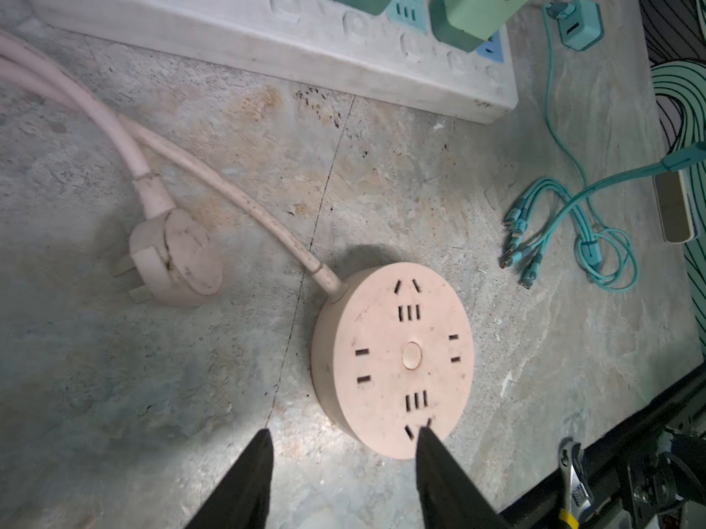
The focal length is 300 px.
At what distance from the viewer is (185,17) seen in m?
0.130

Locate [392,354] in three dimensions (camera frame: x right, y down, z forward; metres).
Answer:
(0.021, 0.046, 0.160)

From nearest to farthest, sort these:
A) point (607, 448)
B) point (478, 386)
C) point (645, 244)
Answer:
point (478, 386), point (607, 448), point (645, 244)

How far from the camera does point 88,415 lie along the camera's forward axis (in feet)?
0.385

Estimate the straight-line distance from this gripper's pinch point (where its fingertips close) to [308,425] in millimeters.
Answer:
78

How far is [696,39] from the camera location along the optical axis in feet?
1.754

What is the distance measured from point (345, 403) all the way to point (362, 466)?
2.31 inches

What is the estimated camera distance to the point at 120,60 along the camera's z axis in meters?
0.139

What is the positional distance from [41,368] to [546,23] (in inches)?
20.47

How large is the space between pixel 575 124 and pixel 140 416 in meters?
0.482

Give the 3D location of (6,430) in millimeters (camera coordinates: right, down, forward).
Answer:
(-130, 58, 106)

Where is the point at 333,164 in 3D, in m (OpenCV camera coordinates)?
(-0.013, -0.059, 0.191)

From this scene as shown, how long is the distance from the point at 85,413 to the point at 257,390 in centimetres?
6.9

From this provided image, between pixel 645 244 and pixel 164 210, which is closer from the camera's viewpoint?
pixel 164 210

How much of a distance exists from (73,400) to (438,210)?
0.233 meters

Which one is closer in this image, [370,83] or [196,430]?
[196,430]

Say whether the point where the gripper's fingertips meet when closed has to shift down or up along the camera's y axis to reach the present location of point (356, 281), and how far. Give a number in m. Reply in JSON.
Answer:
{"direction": "up", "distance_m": 0.044}

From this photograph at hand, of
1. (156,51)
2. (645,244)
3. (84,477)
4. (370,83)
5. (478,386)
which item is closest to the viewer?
(84,477)

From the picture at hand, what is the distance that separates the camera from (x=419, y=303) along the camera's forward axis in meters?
0.174

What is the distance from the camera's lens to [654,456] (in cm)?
33.3

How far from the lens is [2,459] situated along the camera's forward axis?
0.104 meters

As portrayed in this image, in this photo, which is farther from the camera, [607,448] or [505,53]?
[607,448]

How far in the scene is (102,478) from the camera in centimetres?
11.7

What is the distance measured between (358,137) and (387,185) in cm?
3.6

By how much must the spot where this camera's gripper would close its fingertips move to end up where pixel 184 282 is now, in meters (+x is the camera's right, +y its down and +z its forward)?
(-0.061, -0.047, 0.018)

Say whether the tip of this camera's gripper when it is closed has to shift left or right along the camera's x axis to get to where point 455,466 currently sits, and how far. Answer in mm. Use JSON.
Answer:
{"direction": "right", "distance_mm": 29}

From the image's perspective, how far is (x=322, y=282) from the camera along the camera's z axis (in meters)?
0.160
